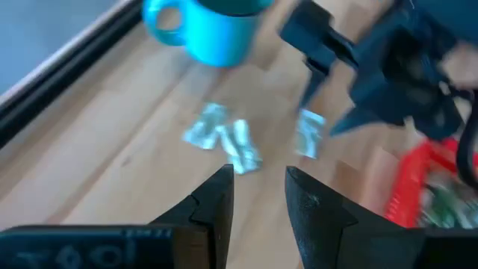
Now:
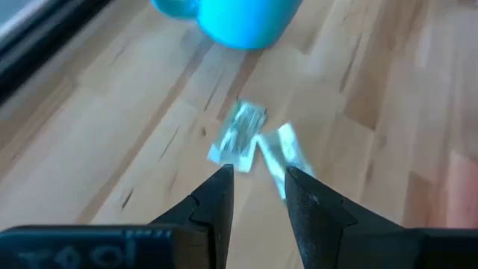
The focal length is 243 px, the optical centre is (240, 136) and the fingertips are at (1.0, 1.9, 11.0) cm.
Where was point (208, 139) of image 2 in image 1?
[185, 126]
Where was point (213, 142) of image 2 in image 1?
[188, 128]
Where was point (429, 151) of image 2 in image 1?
[357, 146]
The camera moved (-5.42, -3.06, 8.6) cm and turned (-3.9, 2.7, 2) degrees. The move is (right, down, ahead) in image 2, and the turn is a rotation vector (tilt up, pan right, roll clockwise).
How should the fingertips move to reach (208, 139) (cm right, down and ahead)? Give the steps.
In image 1: (185, 126)
Lens distortion: small
Without the rotation = (185, 126) rotated by (3.9, -2.7, -2) degrees = (172, 111)
Parallax in x = 172 - 208 = -36 px
Pixels from centre = 172 - 240 = -68 px
Depth = (focal length × move right - pixels from centre × move ahead) / parallax = (243 × (-5.42) - (-68) × 8.6) / (-36) = (-1317.06 - (-584.8)) / (-36) = -732.26 / (-36) = 20.3 cm
Right of the camera = (x - centre x) × depth / focal length = (208 - 240) × 20.3 / 243 = -2.7 cm
Down from the camera = (y - centre y) × depth / focal length = (139 - 136) × 20.3 / 243 = 0.3 cm
Offset = (right, down, depth) - fingertips = (-2.7, 0.3, 20.3) - (1.0, 1.9, 11.0) = (-3.7, -1.6, 9.3) cm
Between the fingers? no
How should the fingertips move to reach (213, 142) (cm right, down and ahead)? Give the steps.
In image 1: (188, 128)
Lens distortion: small
Without the rotation = (188, 128) rotated by (3.9, -2.7, -2) degrees = (175, 113)
Parallax in x = 175 - 213 = -38 px
Pixels from centre = 175 - 240 = -65 px
Depth = (focal length × move right - pixels from centre × move ahead) / parallax = (243 × (-5.42) - (-65) × 8.6) / (-38) = (-1317.06 - (-559)) / (-38) = -758.06 / (-38) = 19.9 cm
Right of the camera = (x - centre x) × depth / focal length = (213 - 240) × 19.9 / 243 = -2.2 cm
Down from the camera = (y - centre y) × depth / focal length = (142 - 136) × 19.9 / 243 = 0.5 cm
Offset = (right, down, depth) - fingertips = (-2.2, 0.5, 19.9) - (1.0, 1.9, 11.0) = (-3.2, -1.4, 8.9) cm
Between the fingers? no
